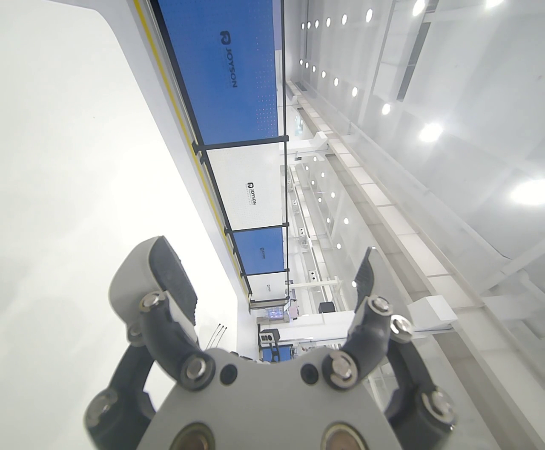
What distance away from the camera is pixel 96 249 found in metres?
0.227

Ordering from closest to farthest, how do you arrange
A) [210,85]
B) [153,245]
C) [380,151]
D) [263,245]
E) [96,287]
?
[153,245] < [96,287] < [210,85] < [263,245] < [380,151]

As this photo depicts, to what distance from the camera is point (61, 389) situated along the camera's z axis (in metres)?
0.181

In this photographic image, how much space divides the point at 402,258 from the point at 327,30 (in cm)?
620.9

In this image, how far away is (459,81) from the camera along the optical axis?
250.9cm

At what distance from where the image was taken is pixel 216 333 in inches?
25.54

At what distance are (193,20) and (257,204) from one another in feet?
4.666

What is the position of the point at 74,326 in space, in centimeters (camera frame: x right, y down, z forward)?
(-19.7, 10.3, 19.6)

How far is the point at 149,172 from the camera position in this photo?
13.14 inches

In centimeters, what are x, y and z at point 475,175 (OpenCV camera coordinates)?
(283.4, -69.3, 255.4)

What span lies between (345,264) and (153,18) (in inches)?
206.41

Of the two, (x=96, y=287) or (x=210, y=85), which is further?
(x=210, y=85)

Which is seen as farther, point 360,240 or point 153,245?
point 360,240

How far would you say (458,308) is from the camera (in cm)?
268.1

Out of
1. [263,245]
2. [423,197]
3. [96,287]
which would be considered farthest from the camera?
[423,197]

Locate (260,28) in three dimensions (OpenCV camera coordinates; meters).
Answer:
(-0.028, -1.265, 1.210)

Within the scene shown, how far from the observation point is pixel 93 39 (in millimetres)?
238

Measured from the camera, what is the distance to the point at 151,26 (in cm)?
128.3

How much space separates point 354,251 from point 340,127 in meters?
3.451

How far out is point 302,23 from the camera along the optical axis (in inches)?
233.66

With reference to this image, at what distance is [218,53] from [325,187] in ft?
16.944

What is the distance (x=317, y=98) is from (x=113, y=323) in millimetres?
7573

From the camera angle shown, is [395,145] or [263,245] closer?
[263,245]
